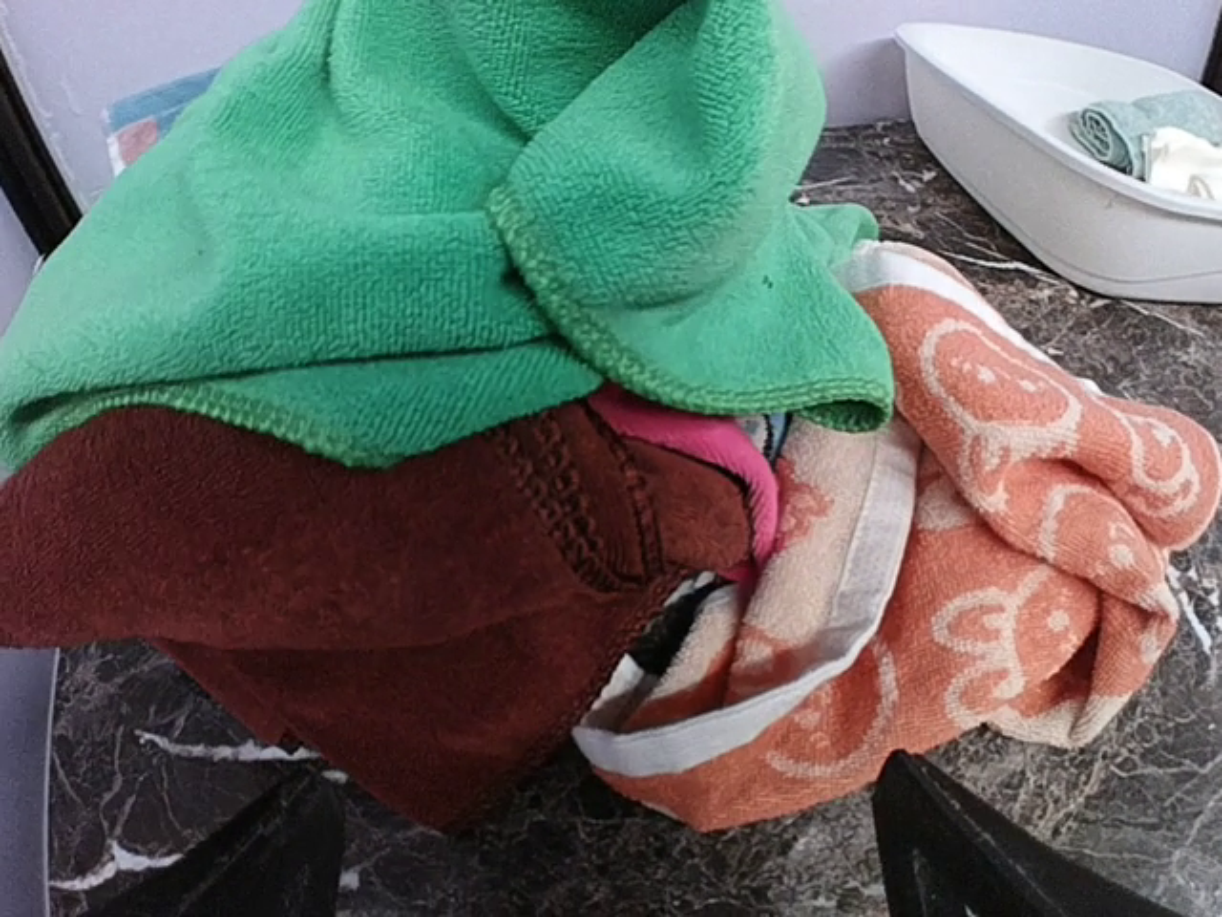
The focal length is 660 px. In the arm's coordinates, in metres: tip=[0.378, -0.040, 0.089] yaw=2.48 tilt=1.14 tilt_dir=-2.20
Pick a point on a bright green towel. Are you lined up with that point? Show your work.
Bright green towel: at (430, 218)
Going straight down, the gripper lands at: (631, 861)
Gap right in the image: about -0.022 m
Gap up in the image: about 0.070 m
Image right, in the arm's axes = (cos(yaw), sin(yaw)) = (cos(2.48), sin(2.48)) = (-0.789, 0.614)
Image up, in the arm's axes = (-sin(yaw), cos(yaw)) = (-0.614, -0.789)
Move = gap right * image right + gap up * image up = -0.022 * (-0.789, 0.614) + 0.070 * (-0.614, -0.789) = (-0.026, -0.069) m
New position = tip + move = (0.378, -0.040) + (-0.026, -0.069) = (0.352, -0.109) m
Length of the move = sqrt((-0.026)^2 + (-0.069)^2) = 0.074 m
Lined up (within 0.02 m)? 0.074 >= 0.02, so no
